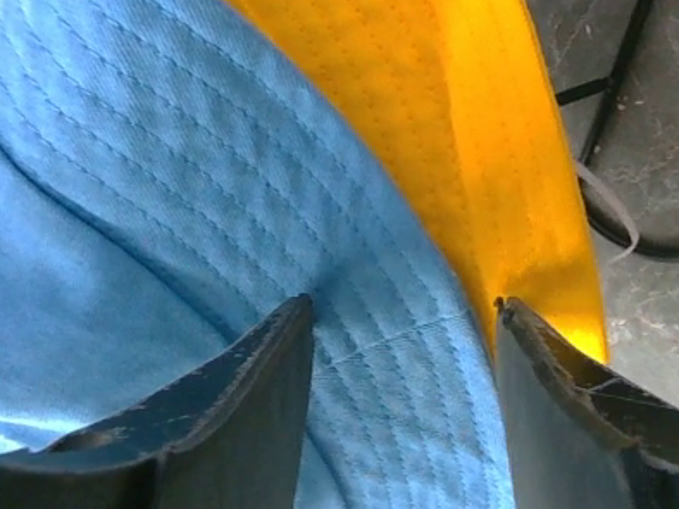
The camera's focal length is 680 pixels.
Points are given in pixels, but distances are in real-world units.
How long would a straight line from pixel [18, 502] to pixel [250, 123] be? About 9.6 cm.
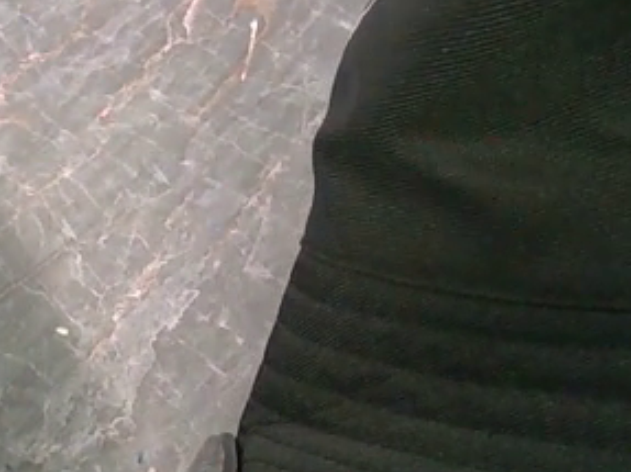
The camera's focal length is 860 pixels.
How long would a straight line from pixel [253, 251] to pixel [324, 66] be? About 9.4 cm.
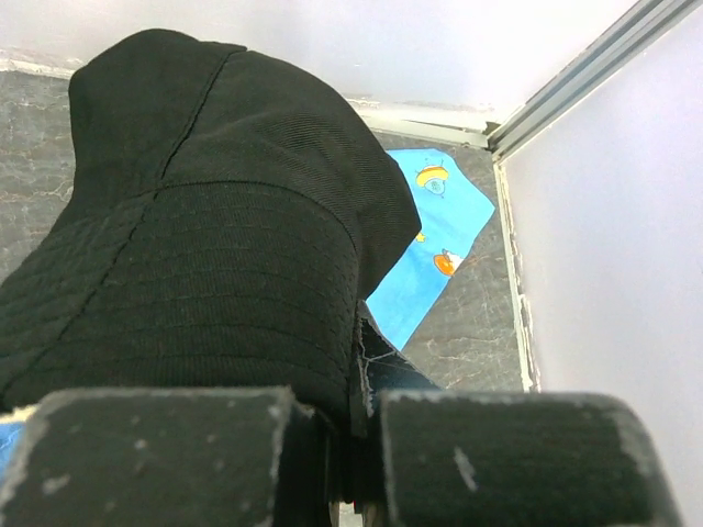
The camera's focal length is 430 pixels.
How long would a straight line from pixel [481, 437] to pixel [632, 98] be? About 54.3 cm.
